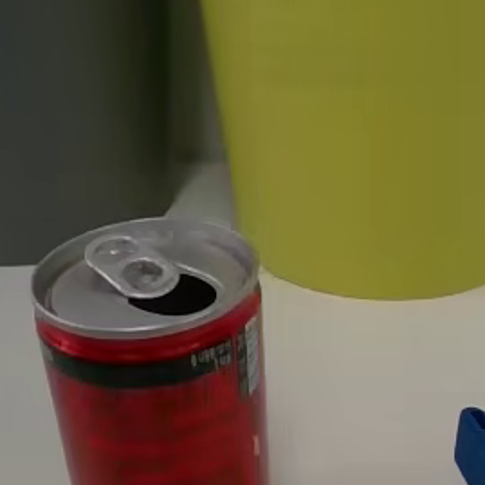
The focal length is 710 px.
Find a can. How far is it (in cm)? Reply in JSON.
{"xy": [152, 430], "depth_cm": 14.8}
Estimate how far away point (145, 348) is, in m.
0.140
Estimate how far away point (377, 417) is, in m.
0.263
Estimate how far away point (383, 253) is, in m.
0.326
